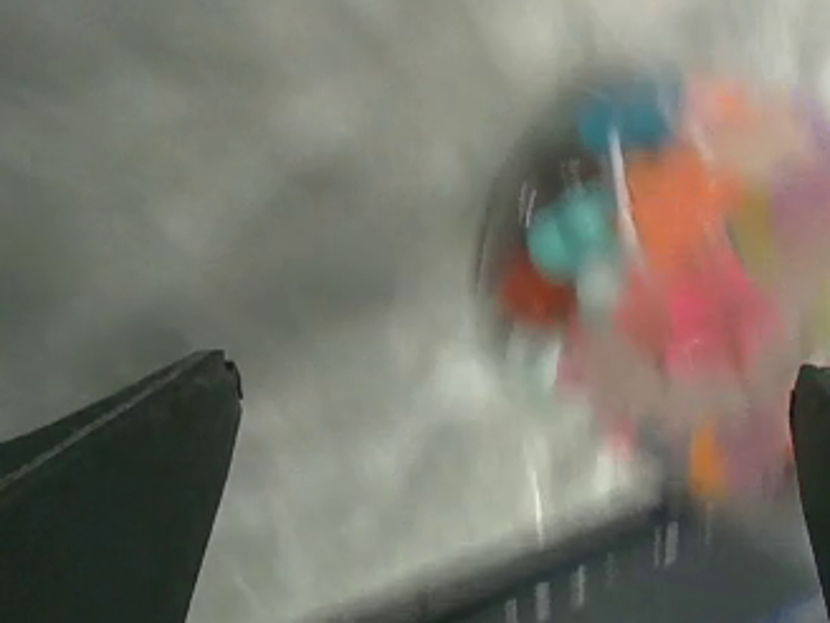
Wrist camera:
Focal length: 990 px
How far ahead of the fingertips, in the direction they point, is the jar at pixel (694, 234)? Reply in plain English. Moving straight along its axis, the tool tip reaches the level of the jar at pixel (694, 234) after 2.1 inches.
